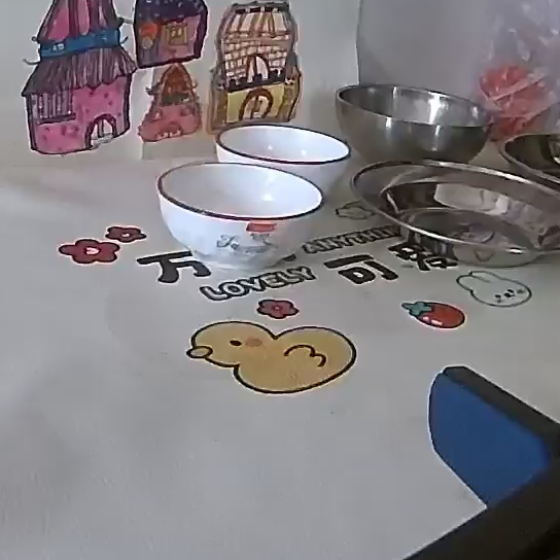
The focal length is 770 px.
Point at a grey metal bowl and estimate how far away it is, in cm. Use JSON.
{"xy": [391, 124], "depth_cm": 53.9}
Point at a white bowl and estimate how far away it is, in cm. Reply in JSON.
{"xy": [260, 225], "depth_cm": 37.5}
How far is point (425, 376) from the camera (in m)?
0.31
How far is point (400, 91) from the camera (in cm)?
61.4
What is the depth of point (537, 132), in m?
0.66
